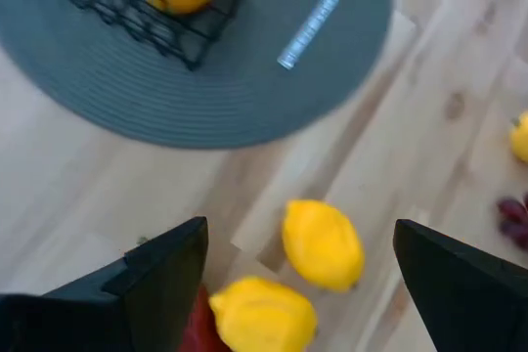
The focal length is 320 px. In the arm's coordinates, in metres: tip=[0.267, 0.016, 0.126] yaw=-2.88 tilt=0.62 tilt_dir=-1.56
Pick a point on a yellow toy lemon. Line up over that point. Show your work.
Yellow toy lemon: pixel (267, 321)
Where the gripper would land: (261, 247)
Offset right in the image ≈ 0.000 m
Offset up in the image ≈ -0.044 m
Image right, in the arm's axes = (cos(yaw), sin(yaw)) = (cos(-2.88), sin(-2.88)) = (-0.966, -0.259)
Image up, in the arm's axes = (-sin(yaw), cos(yaw)) = (0.259, -0.966)
Move = offset right × image right + offset up × image up = 0.000 × (-0.966, -0.259) + (-0.044) × (0.259, -0.966) = (-0.011, 0.043) m
New position = tip + move = (0.267, 0.016) + (-0.011, 0.043) = (0.256, 0.059) m
Distance to move = √((-0.011)² + 0.043²) = 0.044 m
Already lined up (within 0.02 m)? 0.044 ≥ 0.02, so no
